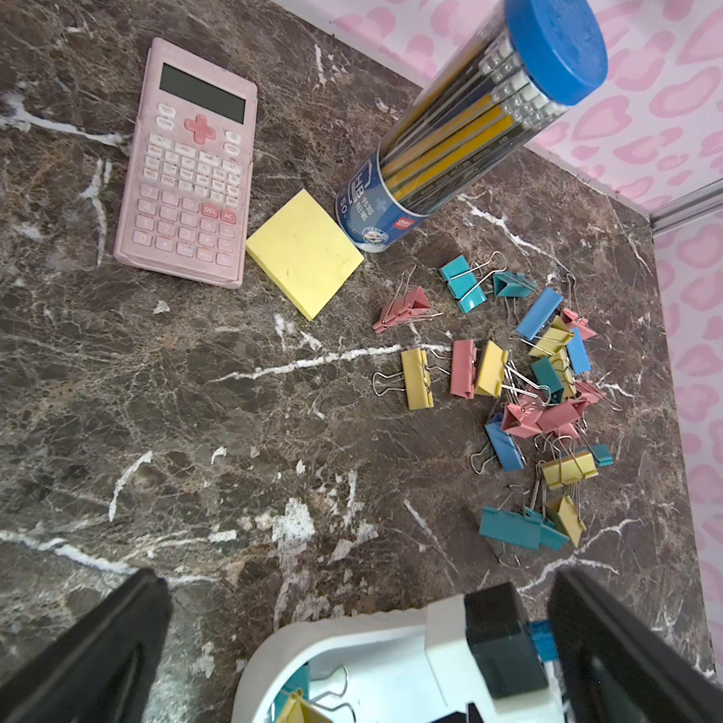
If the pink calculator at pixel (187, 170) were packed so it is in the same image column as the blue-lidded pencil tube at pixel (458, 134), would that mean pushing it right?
yes
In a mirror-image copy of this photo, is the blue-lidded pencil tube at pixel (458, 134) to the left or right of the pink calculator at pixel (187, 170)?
left
